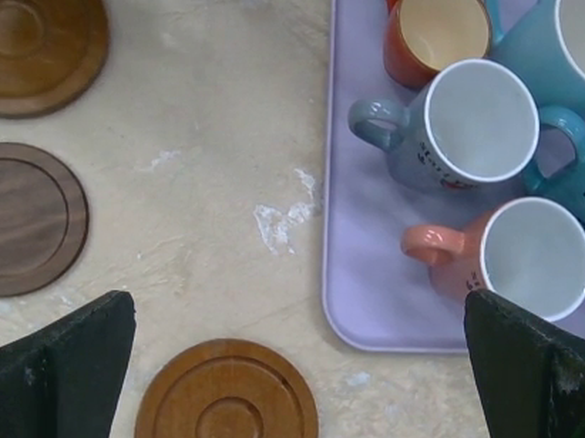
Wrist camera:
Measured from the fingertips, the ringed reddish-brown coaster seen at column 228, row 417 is 212 mm away.
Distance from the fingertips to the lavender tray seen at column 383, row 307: 227 mm.
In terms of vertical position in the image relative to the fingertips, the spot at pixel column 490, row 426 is further down.
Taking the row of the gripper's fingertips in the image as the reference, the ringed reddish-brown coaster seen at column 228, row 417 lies below it.
